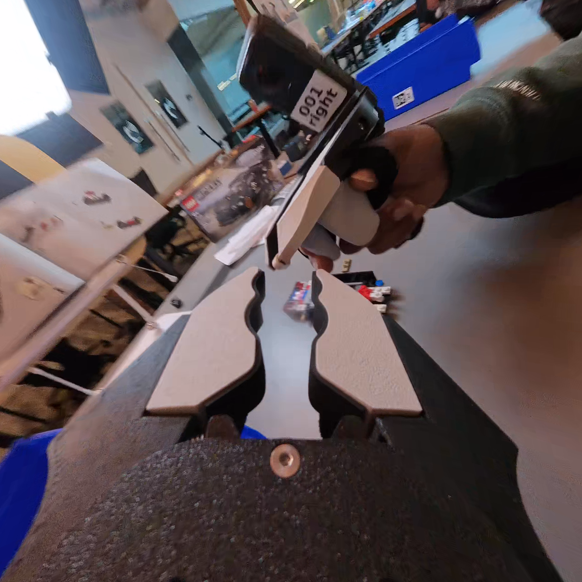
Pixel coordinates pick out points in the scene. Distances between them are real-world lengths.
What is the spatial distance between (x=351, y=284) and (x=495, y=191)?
18.3 centimetres

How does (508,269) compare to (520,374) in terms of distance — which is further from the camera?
(508,269)

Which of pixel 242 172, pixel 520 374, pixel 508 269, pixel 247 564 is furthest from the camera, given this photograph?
pixel 242 172

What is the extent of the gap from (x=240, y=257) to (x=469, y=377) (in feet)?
1.50

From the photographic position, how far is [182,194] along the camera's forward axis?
59.4cm

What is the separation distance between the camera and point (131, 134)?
4341 millimetres

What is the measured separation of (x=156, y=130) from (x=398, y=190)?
5984 mm

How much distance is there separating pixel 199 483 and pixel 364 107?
0.18m

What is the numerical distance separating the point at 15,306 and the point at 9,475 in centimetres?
17.7

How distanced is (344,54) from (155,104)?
3688 millimetres

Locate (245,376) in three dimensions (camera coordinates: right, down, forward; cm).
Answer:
(-1.3, 2.4, 7.0)

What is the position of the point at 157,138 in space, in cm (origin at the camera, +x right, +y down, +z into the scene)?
(-254.8, -291.3, 468.7)

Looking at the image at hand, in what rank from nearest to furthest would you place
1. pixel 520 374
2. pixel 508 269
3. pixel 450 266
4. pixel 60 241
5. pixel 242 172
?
pixel 520 374
pixel 508 269
pixel 450 266
pixel 60 241
pixel 242 172

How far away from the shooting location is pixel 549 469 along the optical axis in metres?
0.14

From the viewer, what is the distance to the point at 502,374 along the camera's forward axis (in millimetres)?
179

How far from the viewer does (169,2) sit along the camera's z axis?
4.36 metres

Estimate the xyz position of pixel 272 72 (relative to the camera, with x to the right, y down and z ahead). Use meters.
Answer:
(-0.014, -0.159, 0.179)

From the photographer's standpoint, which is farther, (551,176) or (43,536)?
(551,176)

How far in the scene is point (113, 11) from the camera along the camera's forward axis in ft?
13.72

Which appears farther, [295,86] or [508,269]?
[508,269]

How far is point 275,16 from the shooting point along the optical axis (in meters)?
0.88

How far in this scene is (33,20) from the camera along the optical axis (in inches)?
15.15

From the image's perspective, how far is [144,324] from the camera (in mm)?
2427
